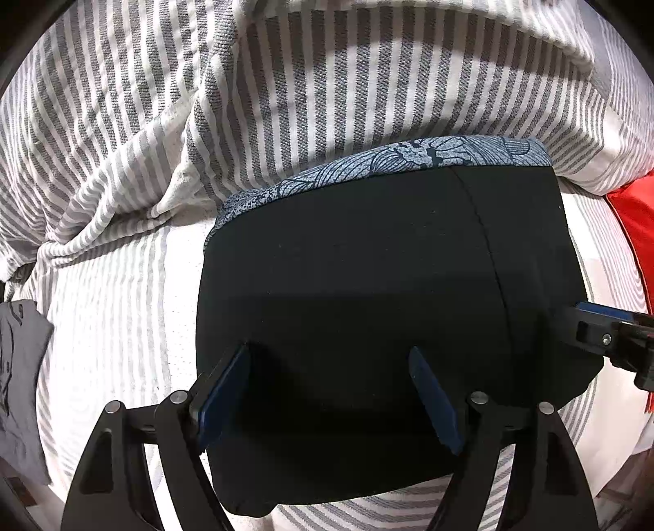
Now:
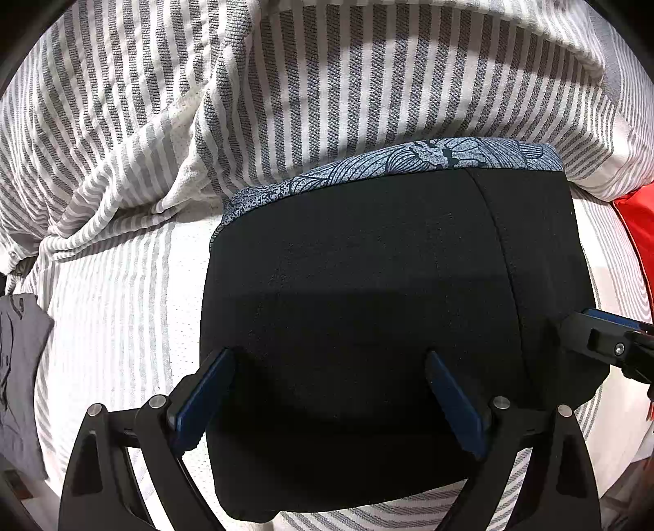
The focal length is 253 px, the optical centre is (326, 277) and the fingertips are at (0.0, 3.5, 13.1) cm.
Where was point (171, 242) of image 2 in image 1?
[167, 245]
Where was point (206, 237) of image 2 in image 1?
[200, 240]
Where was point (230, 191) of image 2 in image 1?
[223, 195]
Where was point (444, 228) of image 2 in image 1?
[429, 226]
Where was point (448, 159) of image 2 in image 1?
[432, 158]
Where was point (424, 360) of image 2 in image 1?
[408, 355]
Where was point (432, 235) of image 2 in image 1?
[417, 233]
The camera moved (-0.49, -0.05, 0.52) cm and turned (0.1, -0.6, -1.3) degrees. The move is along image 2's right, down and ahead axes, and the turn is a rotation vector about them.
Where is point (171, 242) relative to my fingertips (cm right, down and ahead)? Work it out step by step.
Match in image 1: (167, 245)
Lens distortion: too large to triangulate
Estimated depth ≈ 20.2 cm
Right of the camera ≈ -14.5 cm
Down from the camera ≈ -3.3 cm
From the fingertips = (right, down, depth) − fingertips = (-14.5, -3.3, 20.2) − (0.0, 3.5, 13.1) = (-14.5, -6.8, 7.1) cm
Is that point where the fingertips would close? no
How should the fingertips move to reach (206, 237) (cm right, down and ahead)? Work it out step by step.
Match in image 1: (200, 240)
Lens distortion: too large to triangulate
Estimated depth ≈ 20.6 cm
Right of the camera ≈ -10.8 cm
Down from the camera ≈ -3.6 cm
From the fingertips = (right, down, depth) − fingertips = (-10.8, -3.6, 20.6) − (0.0, 3.5, 13.1) = (-10.8, -7.1, 7.5) cm
Is that point where the fingertips would close? no
